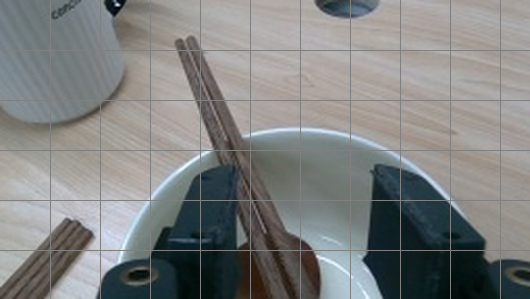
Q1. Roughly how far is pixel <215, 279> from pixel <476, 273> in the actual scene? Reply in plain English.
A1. A string stretched from pixel <215, 279> to pixel <476, 273> would measure 1.7 inches.

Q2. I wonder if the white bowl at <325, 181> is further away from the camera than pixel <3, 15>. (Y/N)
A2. N.

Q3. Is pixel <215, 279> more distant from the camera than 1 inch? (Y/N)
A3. Y.

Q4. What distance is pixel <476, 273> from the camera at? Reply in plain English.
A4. Pixel <476, 273> is at a depth of 2.9 inches.

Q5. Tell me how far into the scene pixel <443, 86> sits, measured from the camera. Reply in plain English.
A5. In camera coordinates, pixel <443, 86> has a depth of 11.4 inches.

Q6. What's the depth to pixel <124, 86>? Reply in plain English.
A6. Relative to the camera, pixel <124, 86> sits at a depth of 12.2 inches.

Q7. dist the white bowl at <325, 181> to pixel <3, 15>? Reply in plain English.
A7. The estimated distance from pixel <3, 15> to the white bowl at <325, 181> is 6.9 inches.

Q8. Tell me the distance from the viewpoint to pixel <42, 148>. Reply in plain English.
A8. Judging by eye, pixel <42, 148> is 10.9 inches from the camera.

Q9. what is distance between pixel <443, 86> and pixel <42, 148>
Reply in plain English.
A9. Pixel <42, 148> lies at a distance from pixel <443, 86> of about 10.0 inches.

